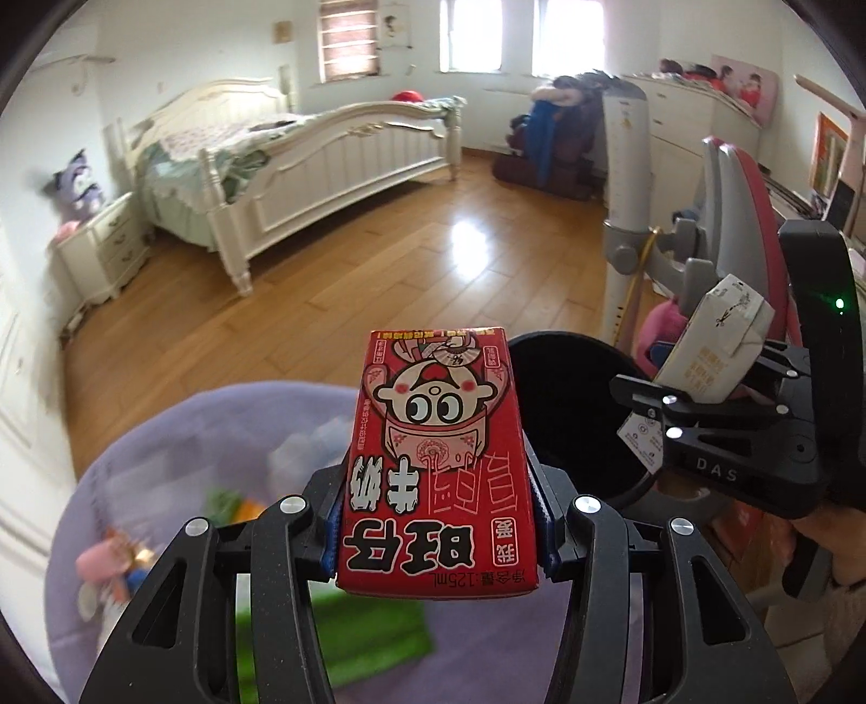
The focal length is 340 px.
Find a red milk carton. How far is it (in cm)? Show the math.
Pixel: (439, 461)
Opposite edges: (347, 466), (527, 462)
Span in pixels = √((527 − 347)² + (466 − 462)²) = 180 px
Real span ≈ 5.1 cm
Depth = focal length × real span ÷ span in pixels = 340 × 5.1 ÷ 180 = 9.6 cm
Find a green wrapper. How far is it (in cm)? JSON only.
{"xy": [368, 628], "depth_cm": 13.5}
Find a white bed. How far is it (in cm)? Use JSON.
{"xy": [303, 163], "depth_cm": 123.1}
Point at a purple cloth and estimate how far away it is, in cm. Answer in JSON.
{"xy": [179, 450], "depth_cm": 20.7}
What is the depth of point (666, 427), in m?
0.121
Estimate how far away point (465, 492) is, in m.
0.085
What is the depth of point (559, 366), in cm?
47.7
